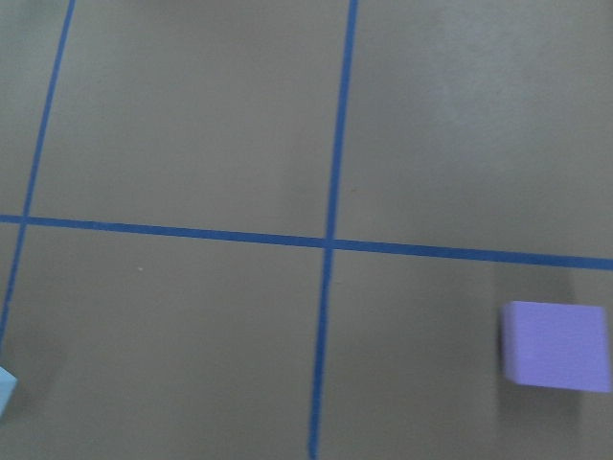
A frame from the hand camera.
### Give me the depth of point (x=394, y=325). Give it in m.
Roughly 0.417 m.

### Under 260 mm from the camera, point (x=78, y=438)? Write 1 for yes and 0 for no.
0

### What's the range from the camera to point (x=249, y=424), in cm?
The camera is 43.3 cm from point (x=249, y=424).

